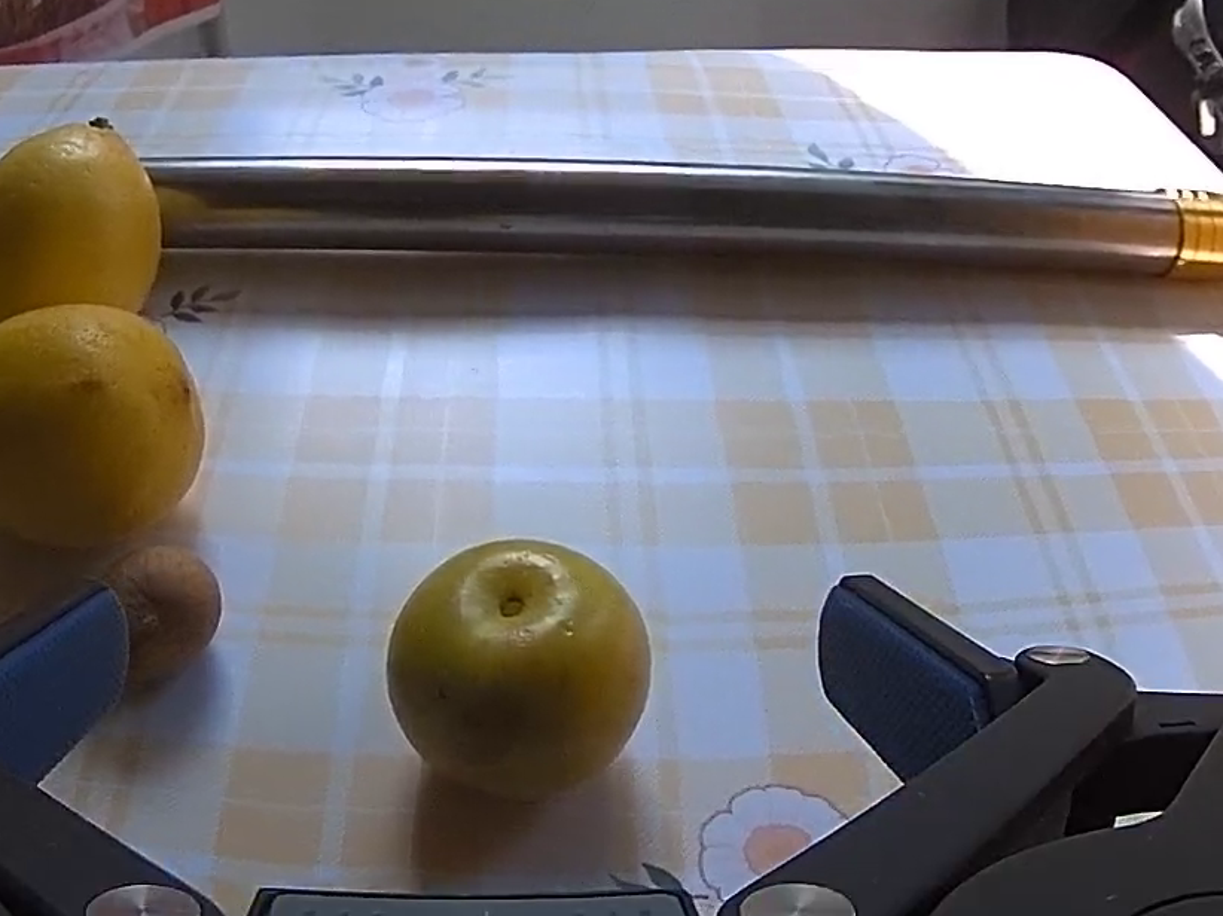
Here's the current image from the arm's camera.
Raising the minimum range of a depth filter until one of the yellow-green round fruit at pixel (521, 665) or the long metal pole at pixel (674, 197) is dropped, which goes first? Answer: The yellow-green round fruit.
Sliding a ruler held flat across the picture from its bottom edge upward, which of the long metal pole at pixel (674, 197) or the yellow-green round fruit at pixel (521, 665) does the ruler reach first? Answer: The yellow-green round fruit.
